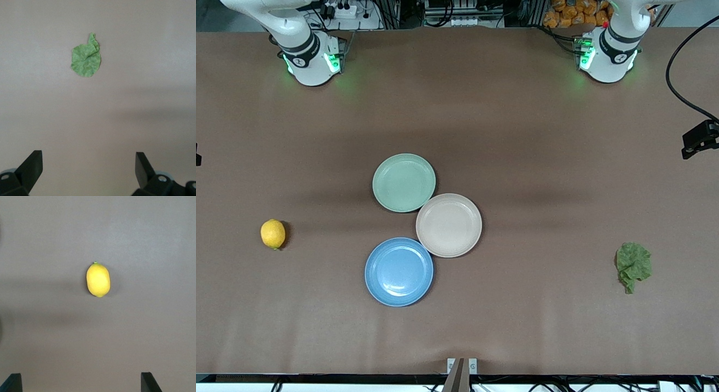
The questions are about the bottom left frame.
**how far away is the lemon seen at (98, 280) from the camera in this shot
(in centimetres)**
50.1

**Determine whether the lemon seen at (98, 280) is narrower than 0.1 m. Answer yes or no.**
yes

